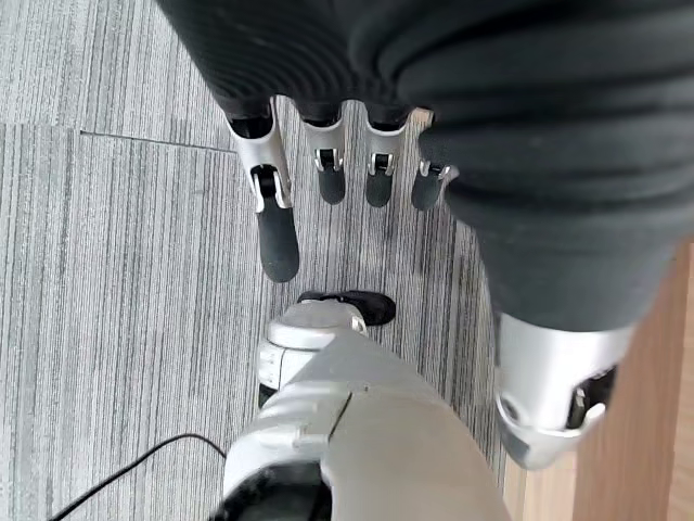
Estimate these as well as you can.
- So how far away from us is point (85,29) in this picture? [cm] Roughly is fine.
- About 56 centimetres from the camera.
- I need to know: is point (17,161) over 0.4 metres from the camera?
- Yes.
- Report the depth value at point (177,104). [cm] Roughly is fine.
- Its depth is about 59 centimetres.
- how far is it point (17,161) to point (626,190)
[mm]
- Just about 795 millimetres.
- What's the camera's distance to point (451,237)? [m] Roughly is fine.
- Its depth is about 0.67 metres.
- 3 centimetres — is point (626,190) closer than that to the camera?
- No.
